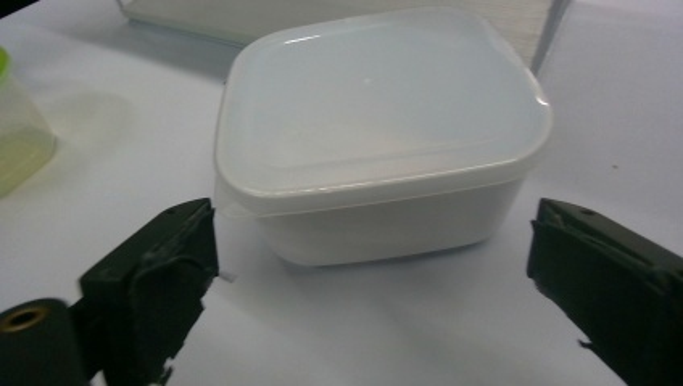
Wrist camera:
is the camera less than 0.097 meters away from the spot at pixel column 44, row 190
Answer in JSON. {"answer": false}
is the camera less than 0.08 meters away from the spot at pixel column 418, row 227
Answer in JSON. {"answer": false}
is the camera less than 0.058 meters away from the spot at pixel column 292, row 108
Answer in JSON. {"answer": false}
